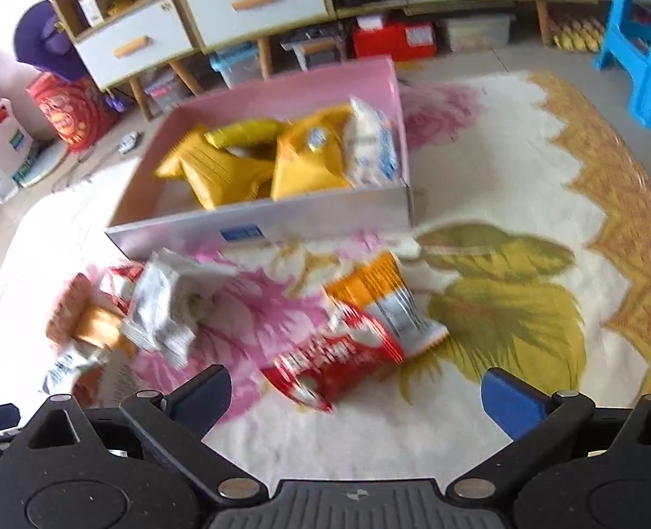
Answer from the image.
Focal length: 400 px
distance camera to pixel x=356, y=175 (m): 0.29
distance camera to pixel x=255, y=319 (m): 0.27
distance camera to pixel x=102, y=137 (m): 1.31
